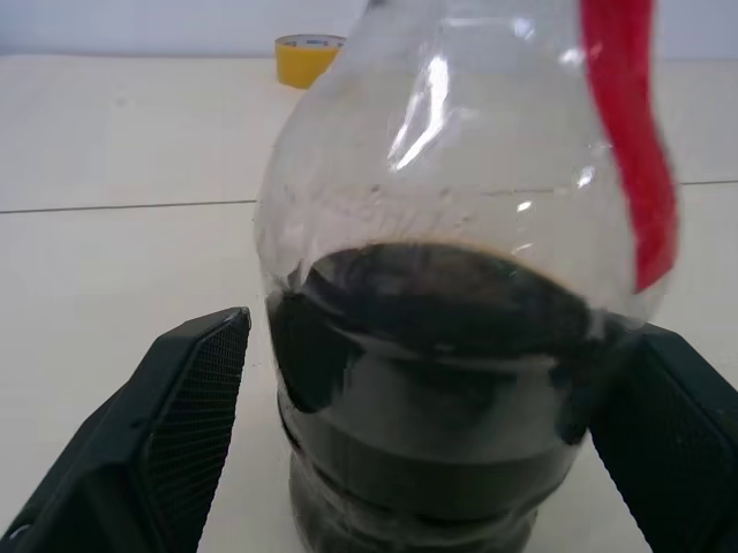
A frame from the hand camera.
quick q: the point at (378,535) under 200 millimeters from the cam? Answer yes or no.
yes

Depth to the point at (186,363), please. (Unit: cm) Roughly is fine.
approximately 7 centimeters

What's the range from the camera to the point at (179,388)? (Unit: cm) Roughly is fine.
approximately 7 centimeters

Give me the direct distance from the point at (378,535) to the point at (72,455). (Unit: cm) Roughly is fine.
approximately 5 centimeters

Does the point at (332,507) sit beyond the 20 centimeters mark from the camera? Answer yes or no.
no

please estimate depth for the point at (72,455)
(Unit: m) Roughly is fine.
approximately 0.06 meters

